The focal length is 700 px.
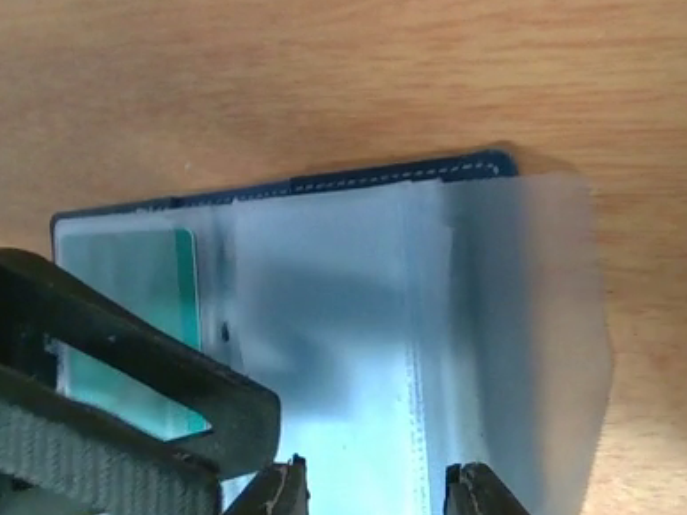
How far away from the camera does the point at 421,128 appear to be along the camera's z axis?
0.163 m

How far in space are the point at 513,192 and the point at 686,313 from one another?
0.138 ft

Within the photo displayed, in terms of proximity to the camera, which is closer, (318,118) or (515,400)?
(515,400)

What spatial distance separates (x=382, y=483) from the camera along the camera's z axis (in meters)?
0.153

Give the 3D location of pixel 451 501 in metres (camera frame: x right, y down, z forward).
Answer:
(0.014, 0.031, 0.087)

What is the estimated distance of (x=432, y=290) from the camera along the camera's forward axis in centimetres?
14.5

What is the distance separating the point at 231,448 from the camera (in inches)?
6.01

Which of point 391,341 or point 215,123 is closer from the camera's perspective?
point 391,341

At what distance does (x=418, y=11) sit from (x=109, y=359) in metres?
0.106

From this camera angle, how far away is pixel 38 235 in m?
0.244

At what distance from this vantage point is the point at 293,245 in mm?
167

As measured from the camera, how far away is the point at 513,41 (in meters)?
0.150

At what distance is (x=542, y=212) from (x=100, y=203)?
0.471 feet

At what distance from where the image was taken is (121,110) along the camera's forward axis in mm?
219

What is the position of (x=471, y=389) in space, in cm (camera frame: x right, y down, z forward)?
(2.7, 2.7, 14.4)

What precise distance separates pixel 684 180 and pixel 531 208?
3.0 centimetres

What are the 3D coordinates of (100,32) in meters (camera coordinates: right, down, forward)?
(-0.077, -0.071, 0.222)

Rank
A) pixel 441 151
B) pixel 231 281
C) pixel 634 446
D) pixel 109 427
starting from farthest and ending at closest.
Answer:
pixel 231 281 → pixel 441 151 → pixel 634 446 → pixel 109 427

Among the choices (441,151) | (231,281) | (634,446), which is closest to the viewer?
(634,446)

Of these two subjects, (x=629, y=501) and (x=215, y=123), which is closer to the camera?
(x=629, y=501)

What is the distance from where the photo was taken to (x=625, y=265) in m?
0.140

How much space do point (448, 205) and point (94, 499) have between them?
8.6cm

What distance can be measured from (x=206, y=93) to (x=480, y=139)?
0.276ft
